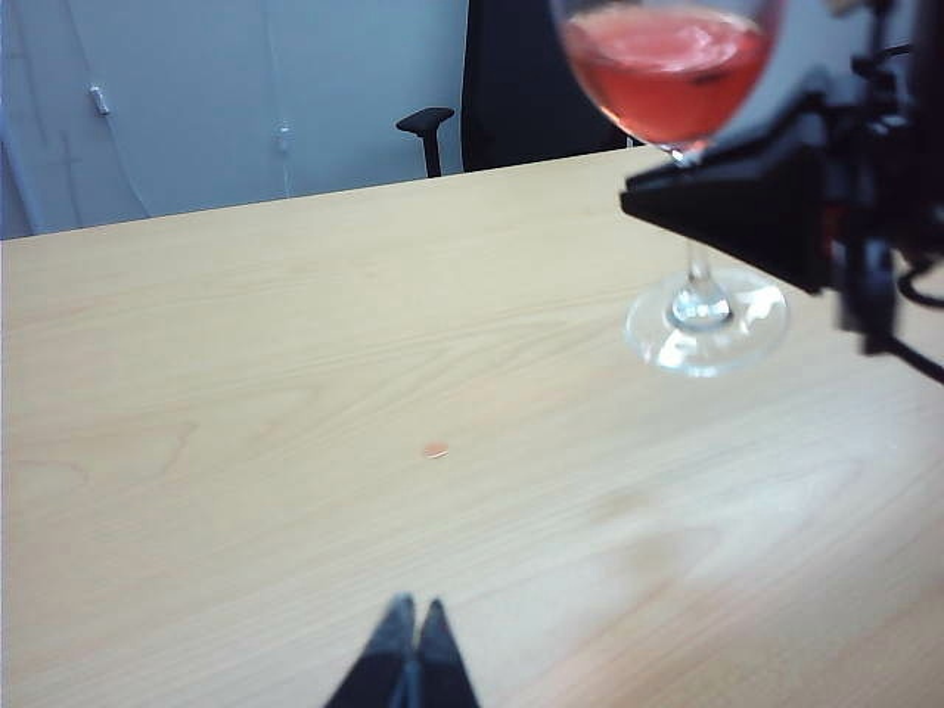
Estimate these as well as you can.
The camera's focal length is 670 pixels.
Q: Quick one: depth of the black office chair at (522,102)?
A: roughly 69.9 inches
